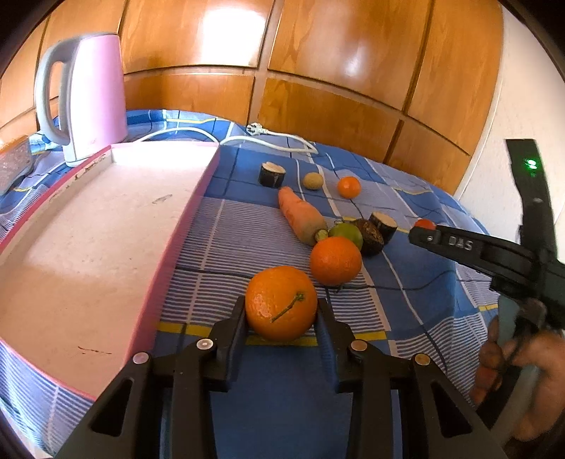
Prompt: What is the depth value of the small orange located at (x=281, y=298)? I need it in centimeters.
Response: 9.9 cm

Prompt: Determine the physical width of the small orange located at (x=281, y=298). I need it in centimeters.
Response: 3.6 cm

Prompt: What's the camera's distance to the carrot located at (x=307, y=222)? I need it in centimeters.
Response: 18.5 cm

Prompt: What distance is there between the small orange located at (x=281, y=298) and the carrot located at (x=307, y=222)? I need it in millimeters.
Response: 99 mm

